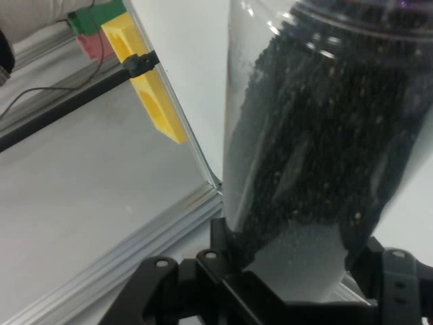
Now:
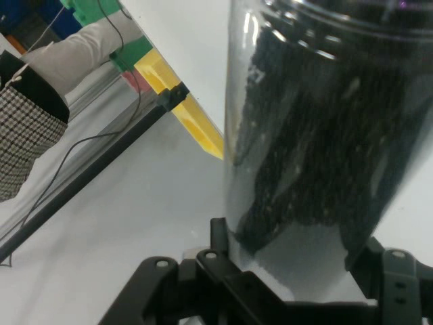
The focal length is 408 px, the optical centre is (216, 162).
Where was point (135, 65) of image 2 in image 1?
[103, 26]
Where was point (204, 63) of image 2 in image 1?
[185, 35]
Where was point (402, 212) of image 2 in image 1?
hidden
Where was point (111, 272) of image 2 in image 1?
[34, 235]
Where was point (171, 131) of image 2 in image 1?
[121, 104]
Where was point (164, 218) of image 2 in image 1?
[99, 189]
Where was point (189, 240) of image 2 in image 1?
[122, 215]
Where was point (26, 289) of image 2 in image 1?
out of view
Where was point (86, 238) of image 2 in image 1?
[10, 197]
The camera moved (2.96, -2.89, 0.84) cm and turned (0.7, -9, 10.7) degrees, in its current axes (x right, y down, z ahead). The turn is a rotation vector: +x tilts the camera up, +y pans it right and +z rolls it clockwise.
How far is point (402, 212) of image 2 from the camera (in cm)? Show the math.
In image 1: hidden, so can't triangulate
Depth by eye ~ 42.2 cm
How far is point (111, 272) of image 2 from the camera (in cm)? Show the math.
In image 1: (34, 235)
Lens distortion: small
Without the rotation = (34, 235) rotated by (-0.7, 9, -10.7) degrees = (122, 261)
Shift in x = 122 - 111 = 11 px
Pixels from centre = 122 - 216 = -94 px
Depth = (focal length * move right - pixels from centre * move ahead) / shift = (408 * 2.96 - (-94) * 0.84) / 11 = (1207.68 - (-78.96)) / 11 = 1286.64 / 11 = 117.0 cm
